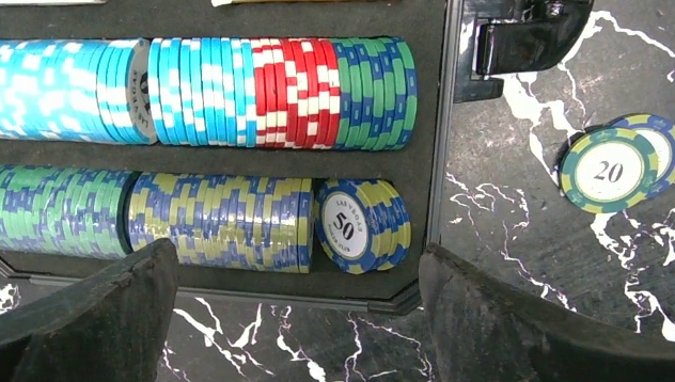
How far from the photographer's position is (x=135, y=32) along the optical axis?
0.165m

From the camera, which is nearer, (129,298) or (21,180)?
(129,298)

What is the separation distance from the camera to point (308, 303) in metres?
0.193

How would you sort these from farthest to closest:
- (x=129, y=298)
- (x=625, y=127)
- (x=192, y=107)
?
(x=625, y=127)
(x=192, y=107)
(x=129, y=298)

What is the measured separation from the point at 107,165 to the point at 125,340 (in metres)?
0.103

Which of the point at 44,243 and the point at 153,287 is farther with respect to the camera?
the point at 44,243

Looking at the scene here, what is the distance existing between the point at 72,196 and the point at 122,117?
43 mm

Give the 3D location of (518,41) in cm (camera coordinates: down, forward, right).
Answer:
(-5.3, 16.7, 6.3)

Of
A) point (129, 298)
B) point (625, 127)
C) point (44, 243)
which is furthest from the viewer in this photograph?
point (625, 127)

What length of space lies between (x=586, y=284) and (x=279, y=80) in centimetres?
18.6

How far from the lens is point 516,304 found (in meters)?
0.093

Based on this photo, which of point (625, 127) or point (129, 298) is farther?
point (625, 127)

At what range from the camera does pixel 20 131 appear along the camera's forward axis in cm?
17.0

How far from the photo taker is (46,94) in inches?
6.20

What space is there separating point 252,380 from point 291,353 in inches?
1.28

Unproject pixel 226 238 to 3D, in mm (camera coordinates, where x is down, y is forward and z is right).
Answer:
(18, 170, -41)

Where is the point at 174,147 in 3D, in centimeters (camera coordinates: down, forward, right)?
(-1.7, 17.8, -6.4)

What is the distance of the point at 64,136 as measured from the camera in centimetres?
16.9

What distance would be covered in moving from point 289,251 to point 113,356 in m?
0.082

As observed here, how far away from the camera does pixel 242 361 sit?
0.270 m

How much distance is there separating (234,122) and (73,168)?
3.17 inches

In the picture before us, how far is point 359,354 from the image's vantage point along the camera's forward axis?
261mm

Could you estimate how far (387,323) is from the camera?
0.254 metres
